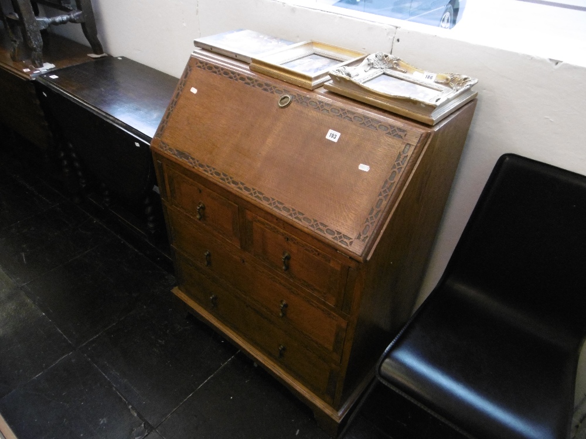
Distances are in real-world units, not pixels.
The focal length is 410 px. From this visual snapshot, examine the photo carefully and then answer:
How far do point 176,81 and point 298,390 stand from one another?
1566 millimetres

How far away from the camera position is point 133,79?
207cm

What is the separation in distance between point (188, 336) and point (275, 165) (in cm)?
103

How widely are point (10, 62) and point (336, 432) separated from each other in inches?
95.5

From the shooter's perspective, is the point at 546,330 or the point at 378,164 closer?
the point at 378,164

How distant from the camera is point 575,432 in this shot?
144 centimetres

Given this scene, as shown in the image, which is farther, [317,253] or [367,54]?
[367,54]

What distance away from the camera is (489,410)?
103 centimetres

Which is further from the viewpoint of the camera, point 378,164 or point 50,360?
point 50,360

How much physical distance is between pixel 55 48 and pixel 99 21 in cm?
37

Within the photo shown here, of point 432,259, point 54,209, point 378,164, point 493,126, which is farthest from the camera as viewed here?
point 54,209

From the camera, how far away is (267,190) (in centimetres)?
109

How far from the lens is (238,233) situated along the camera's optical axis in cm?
125

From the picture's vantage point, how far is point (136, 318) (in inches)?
72.9

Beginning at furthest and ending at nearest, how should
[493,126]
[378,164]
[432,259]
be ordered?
[432,259]
[493,126]
[378,164]

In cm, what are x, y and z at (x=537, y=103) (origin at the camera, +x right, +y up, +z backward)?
(65, 31, -109)

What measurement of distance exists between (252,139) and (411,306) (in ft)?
3.13

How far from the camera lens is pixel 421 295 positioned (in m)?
1.70

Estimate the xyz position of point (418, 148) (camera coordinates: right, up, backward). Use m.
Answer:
(0.29, 0.16, -0.93)

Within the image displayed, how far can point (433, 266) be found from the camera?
1584mm

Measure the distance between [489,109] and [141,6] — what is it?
171cm

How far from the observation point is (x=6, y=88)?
2.25 m

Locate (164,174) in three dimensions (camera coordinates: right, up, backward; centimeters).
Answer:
(-43, 15, -139)
